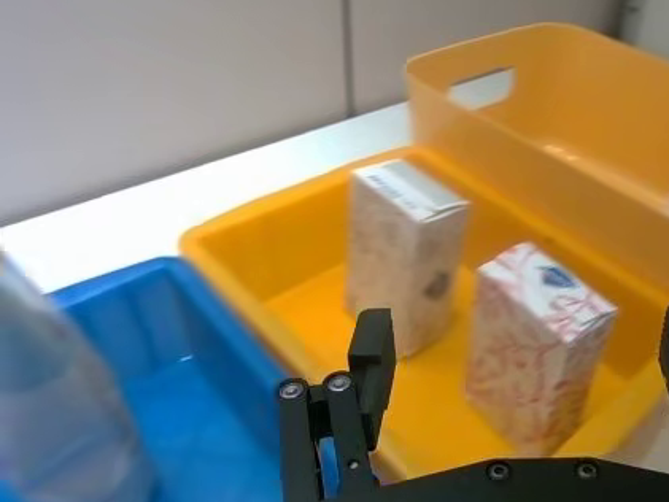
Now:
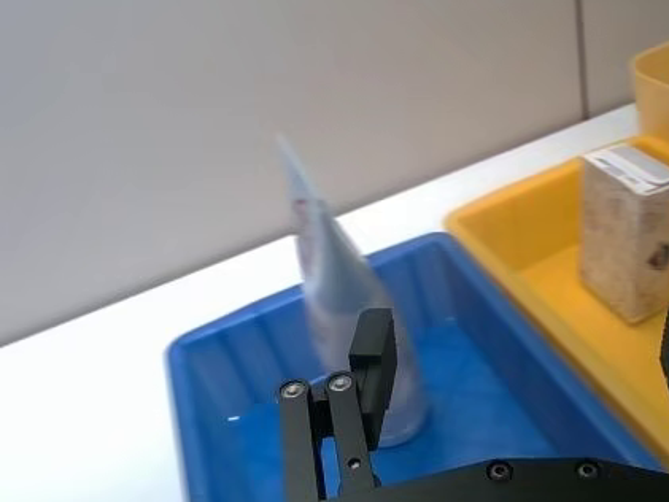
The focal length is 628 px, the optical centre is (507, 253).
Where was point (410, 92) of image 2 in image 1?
[132, 71]
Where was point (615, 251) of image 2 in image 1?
[387, 280]
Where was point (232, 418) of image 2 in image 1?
out of view
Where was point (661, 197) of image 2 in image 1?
[440, 224]
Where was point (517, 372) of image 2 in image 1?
[272, 432]
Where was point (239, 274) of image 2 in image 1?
out of view
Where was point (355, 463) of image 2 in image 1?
on the gripper
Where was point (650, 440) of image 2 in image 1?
out of view
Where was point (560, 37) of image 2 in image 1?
[323, 25]
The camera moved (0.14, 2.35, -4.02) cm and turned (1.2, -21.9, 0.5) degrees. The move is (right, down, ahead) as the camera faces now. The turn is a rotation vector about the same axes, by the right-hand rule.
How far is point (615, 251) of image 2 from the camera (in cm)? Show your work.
Same point in image 1: (387, 280)
Lens distortion: small
Corrected for the turn = (387, 280) rotated by (-1.2, 21.9, -0.5) degrees = (630, 293)
Disparity in y = 293 - 251 = 42 px
Pixels from centre = 293 - 253 = 40 px
Depth = (focal length · move down - pixels from centre · move ahead) / disparity = (628 · 2.35 - 40 · (-4.02)) / 42 = (1475.8 - (-160.8)) / 42 = 1636.6 / 42 = 39.0 cm
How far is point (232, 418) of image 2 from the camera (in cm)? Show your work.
Same point in image 1: out of view, so can't triangulate
Depth by eye ≈ 38.2 cm
